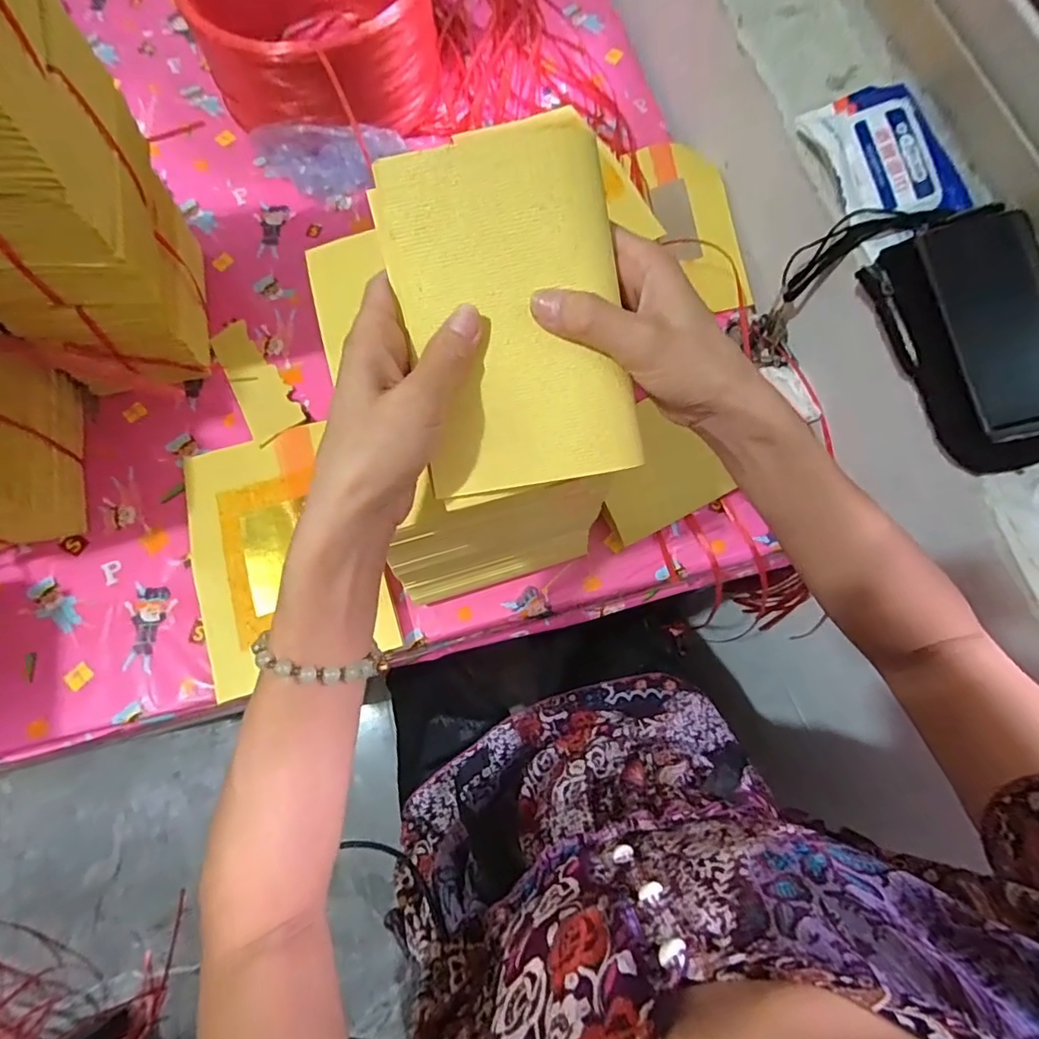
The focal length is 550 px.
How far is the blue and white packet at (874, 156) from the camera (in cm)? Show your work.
Edge pixels: (796, 120), (973, 204)
Actual span ~ 16.6 cm
Span in the image = sqrt((973 - 796)**2 + (204 - 120)**2) = 196 px
Distance from the camera = focal length * actual span / span in the image = 550 * 16.6 / 196 = 46.6 cm
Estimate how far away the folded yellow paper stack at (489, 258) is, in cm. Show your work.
Edge pixels: (477, 131), (540, 485)
Actual span ~ 17.4 cm
Span in the image = sqrt((540 - 477)**2 + (485 - 131)**2) = 360 px
Distance from the camera = focal length * actual span / span in the image = 550 * 17.4 / 360 = 26.6 cm
